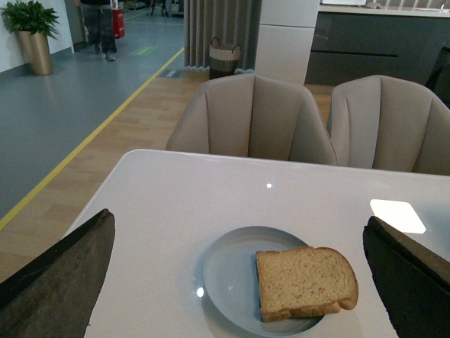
If I wanted my jaws lined up with the bread located at [306, 281], how far would I slide sideways?
a: 12.9 centimetres to the left
b: 12.9 centimetres to the right

b: 12.9 centimetres to the right

distance from fingertips to the plate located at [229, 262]?
a: 109.4 centimetres
b: 68.2 centimetres
c: 42.5 centimetres
d: 175.5 centimetres

c: 42.5 centimetres

How much further along its pointing direction must the tool tip go to reach the level of the bread located at [306, 281]?
a: 13.4 centimetres
b: 20.9 centimetres

b: 20.9 centimetres

